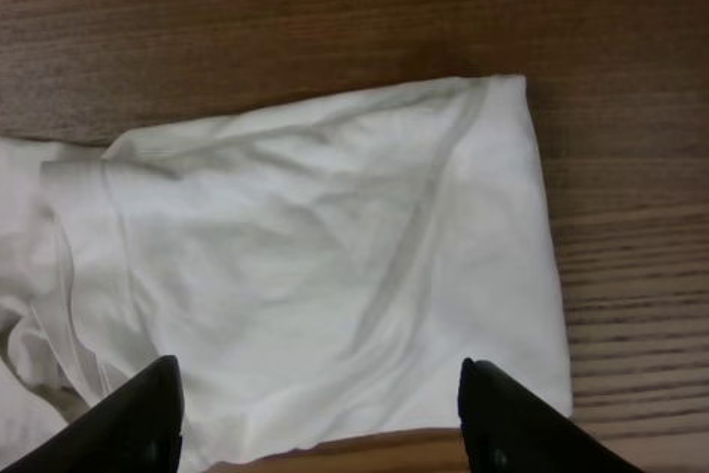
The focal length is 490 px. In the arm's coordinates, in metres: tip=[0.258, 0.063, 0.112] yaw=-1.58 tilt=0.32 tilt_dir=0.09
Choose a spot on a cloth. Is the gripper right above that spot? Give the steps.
Cloth: pixel (300, 243)
Spot straight below the gripper: (341, 256)
Offset right in the image ≈ -0.017 m
Offset up in the image ≈ 0.005 m
Image right, in the arm's axes = (cos(yaw), sin(yaw)) = (cos(-1.58), sin(-1.58)) = (-0.009, -1.000)
Image up, in the arm's axes = (-sin(yaw), cos(yaw)) = (1.000, -0.009)
Move = offset right × image right + offset up × image up = -0.017 × (-0.009, -1.000) + 0.005 × (1.000, -0.009) = (0.005, 0.017) m
New position = tip + move = (0.258, 0.063) + (0.005, 0.017) = (0.263, 0.080) m
Distance to move = √(0.005² + 0.017²) = 0.018 m
Lined up (within 0.02 m)? 0.018 < 0.02, so yes
